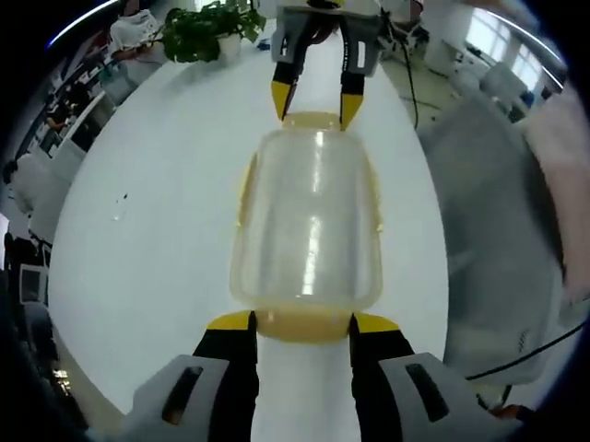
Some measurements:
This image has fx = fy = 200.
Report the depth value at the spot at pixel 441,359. 7 inches
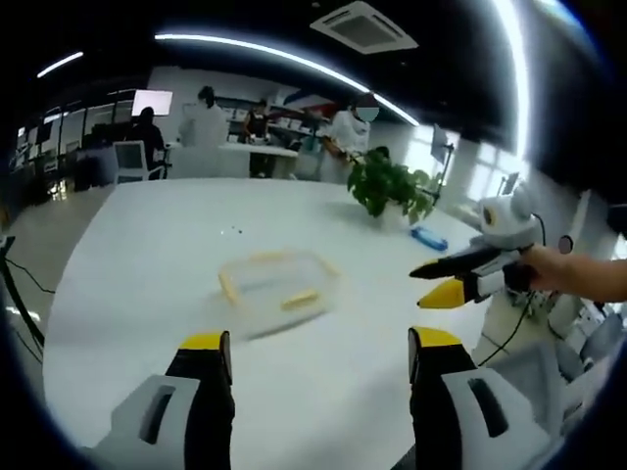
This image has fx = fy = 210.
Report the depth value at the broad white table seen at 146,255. 13 inches
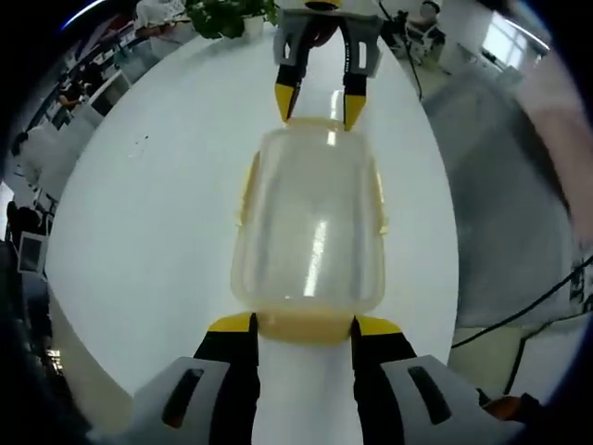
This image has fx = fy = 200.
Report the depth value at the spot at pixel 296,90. 6 inches
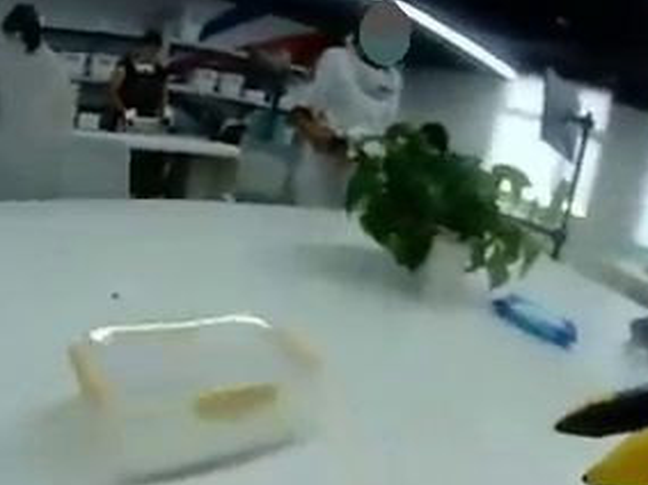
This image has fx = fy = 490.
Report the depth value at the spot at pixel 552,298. 47 inches
